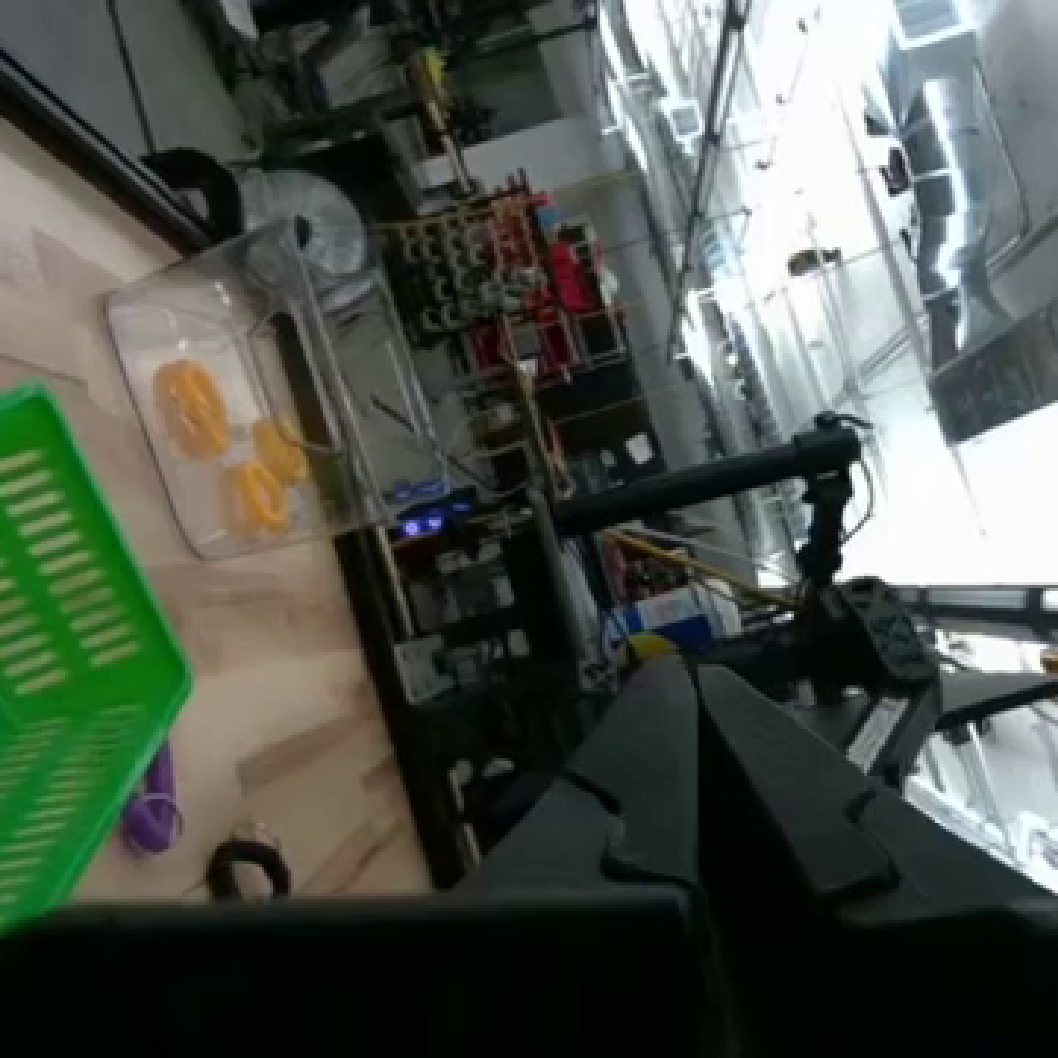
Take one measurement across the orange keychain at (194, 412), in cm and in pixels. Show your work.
Physical size: about 5.8 cm
Edge pixels: (172, 362), (214, 456)
Size in pixels = sqrt((214 - 172)^2 + (456 - 362)^2) = 103 px
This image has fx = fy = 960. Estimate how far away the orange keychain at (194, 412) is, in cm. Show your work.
Depth = focal length * physical size / size in pixels = 960 * 5.8 / 103 = 54.1 cm
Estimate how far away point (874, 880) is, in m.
0.060
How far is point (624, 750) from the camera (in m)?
0.080
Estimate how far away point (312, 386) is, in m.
0.576
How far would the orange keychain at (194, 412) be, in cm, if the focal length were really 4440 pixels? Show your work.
Depth = focal length * physical size / size in pixels = 4440 * 5.8 / 103 = 250.0 cm
